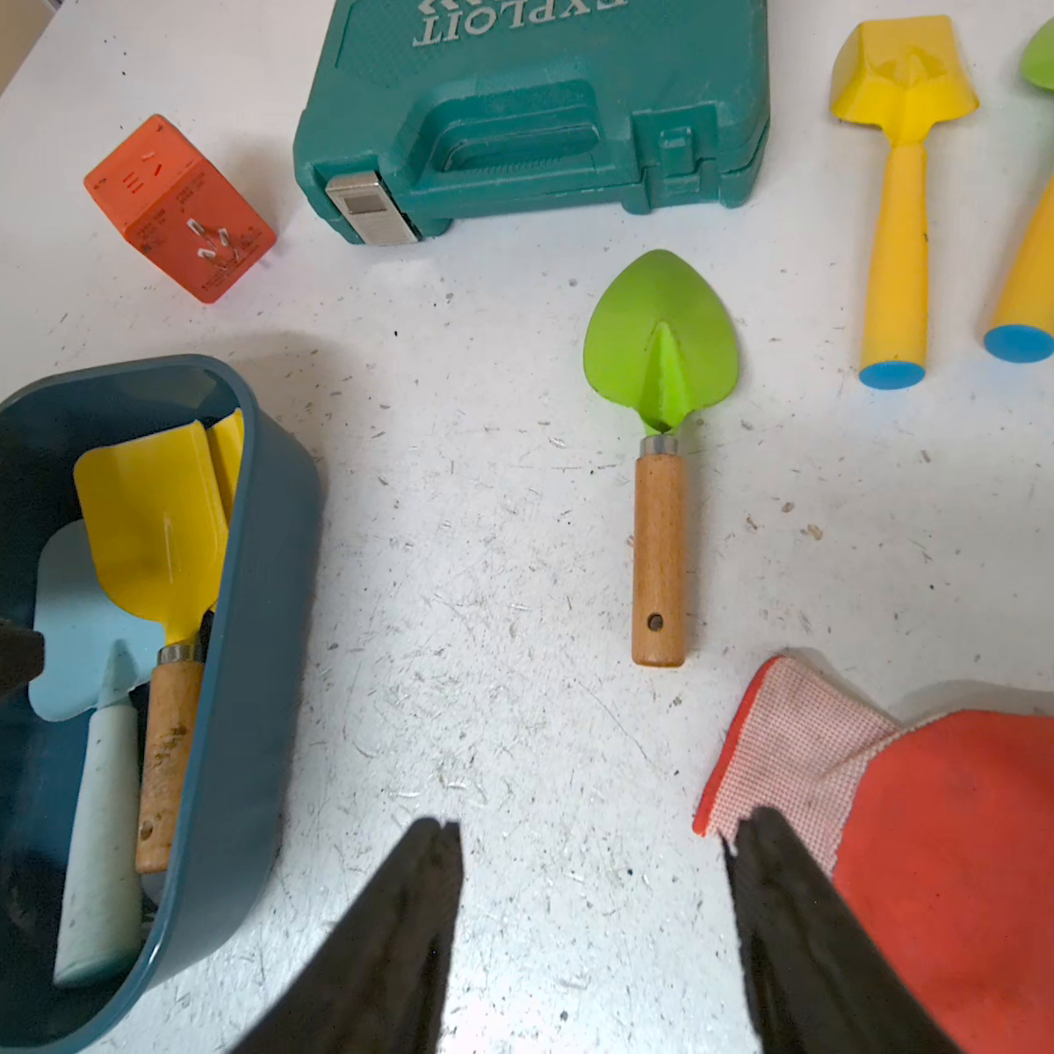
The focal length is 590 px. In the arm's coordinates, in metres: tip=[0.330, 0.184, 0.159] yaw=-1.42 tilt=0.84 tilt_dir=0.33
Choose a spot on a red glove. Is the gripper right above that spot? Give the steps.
Red glove: at (1021, 866)
Where the gripper would land: (660, 796)
Gap right in the image ~ 0.116 m
Gap up in the image ~ -0.017 m
Image right, in the arm's axes = (cos(yaw), sin(yaw)) = (cos(-1.42), sin(-1.42)) = (0.150, -0.989)
Image up, in the arm's axes = (-sin(yaw), cos(yaw)) = (0.989, 0.150)
Move = gap right * image right + gap up * image up = 0.116 * (0.150, -0.989) + (-0.017) * (0.989, 0.150) = (0.001, -0.117) m
New position = tip + move = (0.330, 0.184) + (0.001, -0.117) = (0.331, 0.067) m
Length of the move = sqrt(0.001**2 + (-0.117)**2) = 0.117 m
Lined up (within 0.02 m)? 0.117 >= 0.02, so no
